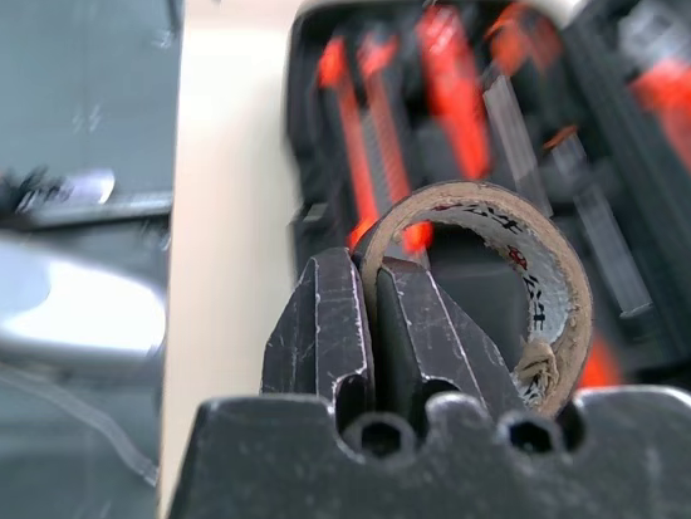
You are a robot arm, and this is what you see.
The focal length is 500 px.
(1) How far back from the lens is pixel (666, 307) in millimeters?
Solution: 185 millimeters
(2) What depth does the camera see pixel (14, 185) at in millimeters?
Solution: 1010 millimeters
(3) What's the depth to pixel (457, 367) in millimeters?
Solution: 62 millimeters
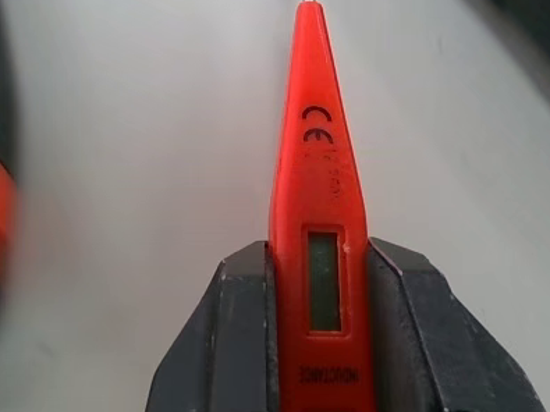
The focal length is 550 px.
(4) How far back from the lens is the slim orange pen-like tester @ (312, 244) in millimeters?
Solution: 89 millimeters
(5) What depth does the camera see pixel (351, 260) at in millimeters?
Solution: 88 millimeters
(6) What's the depth to pixel (403, 277) in millimeters?
Solution: 77 millimeters
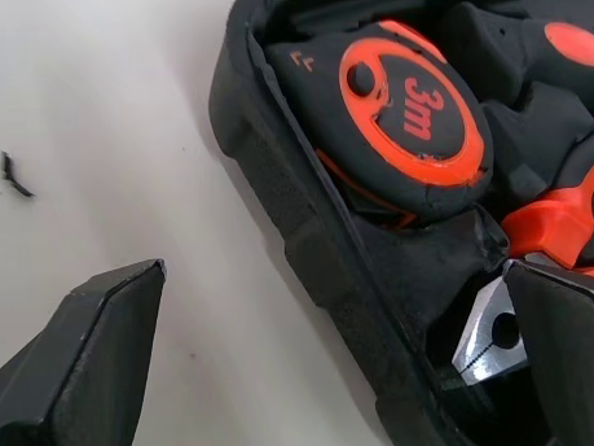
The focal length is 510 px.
(7) How far back from the lens is pixel (488, 372) in millimeters?
Solution: 114 millimeters
(8) What depth does the camera see the tape measure @ (413, 119) at in millimeters?
Solution: 132 millimeters
(9) What's the depth to pixel (141, 254) in millimeters?
Solution: 116 millimeters
